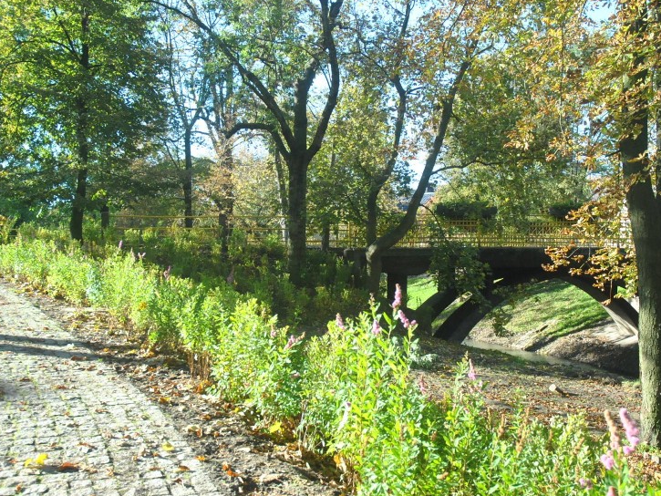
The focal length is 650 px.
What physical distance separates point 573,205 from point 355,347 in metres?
28.0

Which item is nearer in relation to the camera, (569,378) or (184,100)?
(569,378)

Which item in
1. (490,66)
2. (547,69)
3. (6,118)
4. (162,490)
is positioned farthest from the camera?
(6,118)

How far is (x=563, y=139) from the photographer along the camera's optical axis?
291 inches

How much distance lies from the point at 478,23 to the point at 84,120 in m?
10.2

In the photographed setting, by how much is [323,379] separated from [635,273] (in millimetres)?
5572

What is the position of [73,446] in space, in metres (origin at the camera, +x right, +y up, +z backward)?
(-1.76, -1.36, -4.49)

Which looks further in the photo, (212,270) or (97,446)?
(212,270)

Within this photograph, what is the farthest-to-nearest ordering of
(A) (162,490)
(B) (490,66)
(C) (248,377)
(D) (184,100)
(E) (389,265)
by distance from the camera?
1. (D) (184,100)
2. (E) (389,265)
3. (B) (490,66)
4. (C) (248,377)
5. (A) (162,490)

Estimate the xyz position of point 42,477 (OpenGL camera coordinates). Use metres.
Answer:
(-1.73, -1.38, -3.95)

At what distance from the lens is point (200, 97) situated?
1169 inches

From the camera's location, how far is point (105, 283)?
9.66 metres

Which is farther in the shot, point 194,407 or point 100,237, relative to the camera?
point 100,237

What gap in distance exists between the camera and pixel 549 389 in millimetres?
10345

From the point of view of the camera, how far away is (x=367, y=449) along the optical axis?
363cm

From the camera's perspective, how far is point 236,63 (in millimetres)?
14829

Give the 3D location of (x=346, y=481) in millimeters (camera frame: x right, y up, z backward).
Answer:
(112, -1585, -4407)

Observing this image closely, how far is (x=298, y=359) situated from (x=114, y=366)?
2702 mm

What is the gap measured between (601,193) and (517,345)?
2430 cm

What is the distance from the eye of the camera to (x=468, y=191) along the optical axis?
18203 millimetres

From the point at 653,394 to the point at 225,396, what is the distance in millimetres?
4718

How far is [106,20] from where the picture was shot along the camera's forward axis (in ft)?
52.6

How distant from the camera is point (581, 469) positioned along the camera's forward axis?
114 inches
